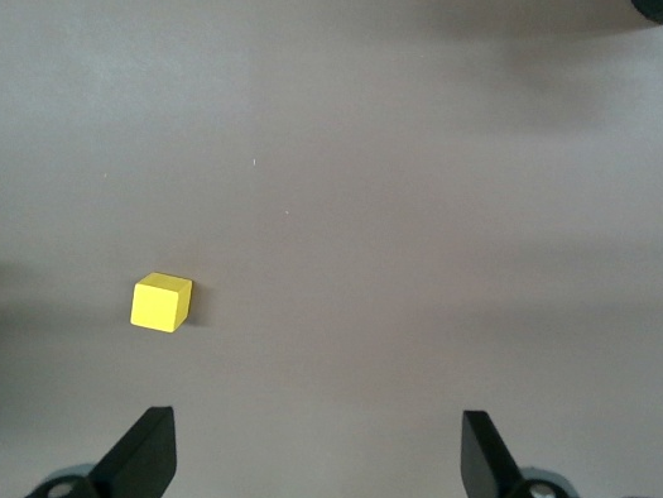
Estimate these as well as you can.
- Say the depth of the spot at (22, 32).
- 21.3 inches.
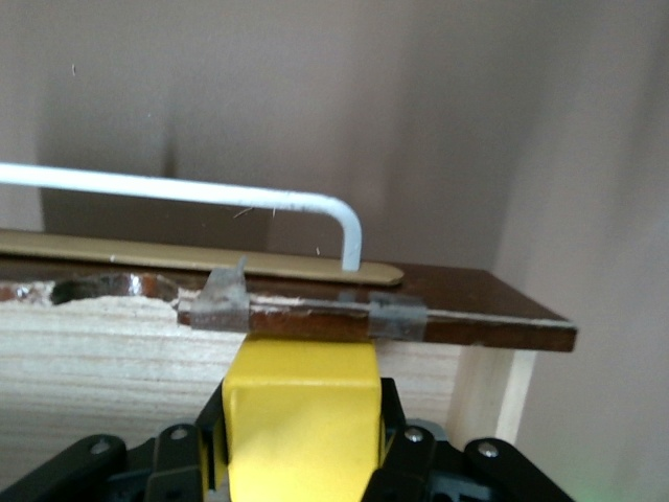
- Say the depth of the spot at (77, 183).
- 6.1 inches.
